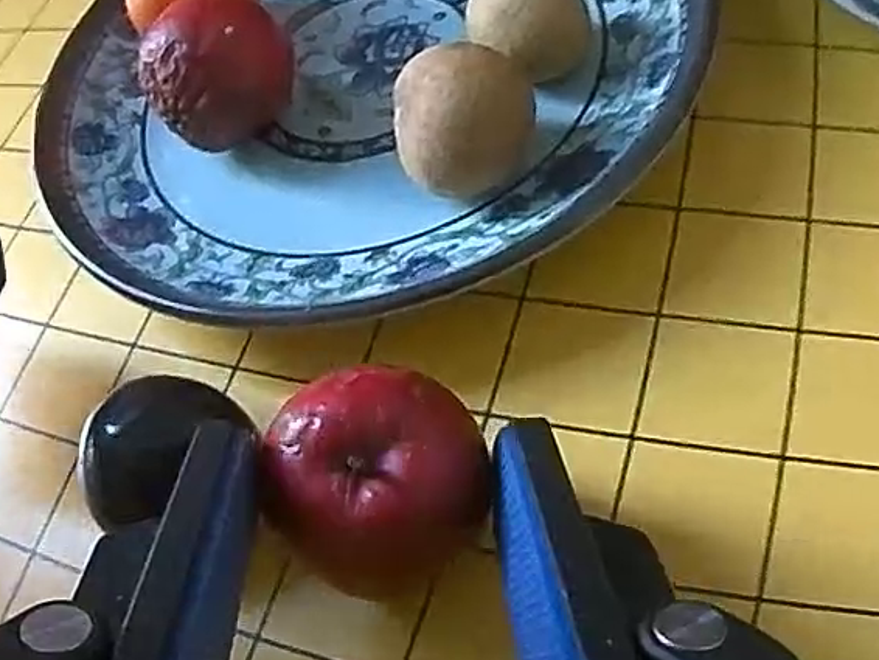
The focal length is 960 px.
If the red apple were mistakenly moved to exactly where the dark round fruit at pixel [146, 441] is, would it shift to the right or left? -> Left
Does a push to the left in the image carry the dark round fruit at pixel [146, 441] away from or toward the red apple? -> Away from
